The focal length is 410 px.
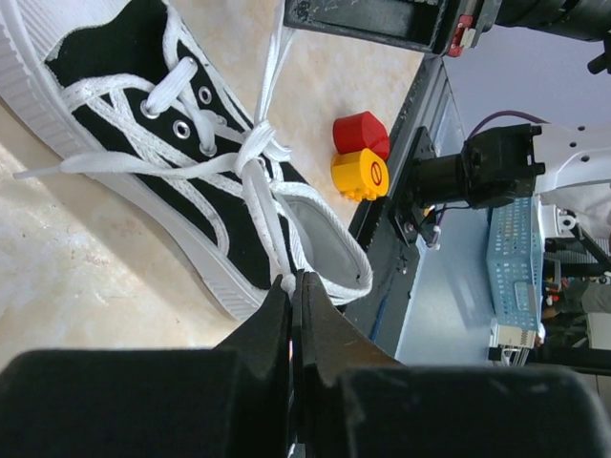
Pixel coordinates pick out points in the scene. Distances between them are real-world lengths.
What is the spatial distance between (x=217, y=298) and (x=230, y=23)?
0.641 ft

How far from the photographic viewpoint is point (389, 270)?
480mm

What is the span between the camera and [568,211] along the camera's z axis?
1.40m

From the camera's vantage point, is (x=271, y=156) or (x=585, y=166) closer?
(x=271, y=156)

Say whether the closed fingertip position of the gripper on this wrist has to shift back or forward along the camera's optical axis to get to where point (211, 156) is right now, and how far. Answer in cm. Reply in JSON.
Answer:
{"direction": "forward", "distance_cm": 4.7}

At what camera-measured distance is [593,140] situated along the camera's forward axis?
1.398 ft

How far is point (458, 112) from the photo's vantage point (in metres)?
0.80

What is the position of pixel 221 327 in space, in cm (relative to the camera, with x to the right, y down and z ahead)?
(-5.5, 6.4, 26.8)

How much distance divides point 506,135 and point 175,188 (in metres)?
0.41

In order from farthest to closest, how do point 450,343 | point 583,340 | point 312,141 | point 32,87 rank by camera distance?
point 583,340 → point 450,343 → point 312,141 → point 32,87

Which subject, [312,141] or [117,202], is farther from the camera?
[312,141]

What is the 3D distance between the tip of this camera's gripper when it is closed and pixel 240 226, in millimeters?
70

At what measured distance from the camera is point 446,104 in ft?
2.42

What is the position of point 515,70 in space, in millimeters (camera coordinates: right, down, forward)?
(360, -274, 710)

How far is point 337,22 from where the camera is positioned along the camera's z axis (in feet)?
0.72

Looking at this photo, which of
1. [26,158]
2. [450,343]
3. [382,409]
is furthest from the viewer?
[450,343]

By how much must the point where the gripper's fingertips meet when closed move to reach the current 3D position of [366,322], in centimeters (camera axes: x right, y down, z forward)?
(6.4, 7.7, 27.6)

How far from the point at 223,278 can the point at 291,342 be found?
0.15 metres

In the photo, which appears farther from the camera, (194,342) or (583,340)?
(583,340)

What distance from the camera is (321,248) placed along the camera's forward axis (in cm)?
25.4

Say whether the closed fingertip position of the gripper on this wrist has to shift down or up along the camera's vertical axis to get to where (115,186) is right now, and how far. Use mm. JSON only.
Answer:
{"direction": "up", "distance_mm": 40}

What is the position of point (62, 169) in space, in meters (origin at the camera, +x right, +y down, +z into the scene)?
(-0.098, -0.024, 0.164)

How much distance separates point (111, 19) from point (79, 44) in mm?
22

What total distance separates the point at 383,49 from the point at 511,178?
0.23 metres

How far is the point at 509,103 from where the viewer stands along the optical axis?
0.75 meters

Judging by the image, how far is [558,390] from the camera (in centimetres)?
3.3

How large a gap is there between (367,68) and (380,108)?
51mm
